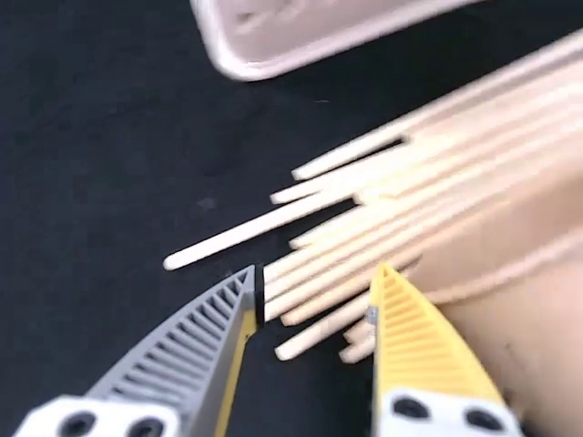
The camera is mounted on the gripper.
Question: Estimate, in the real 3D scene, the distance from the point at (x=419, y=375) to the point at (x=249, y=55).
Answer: about 0.131 m

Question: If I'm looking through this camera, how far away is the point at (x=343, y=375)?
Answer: about 0.147 m

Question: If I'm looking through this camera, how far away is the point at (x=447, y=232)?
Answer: about 0.153 m

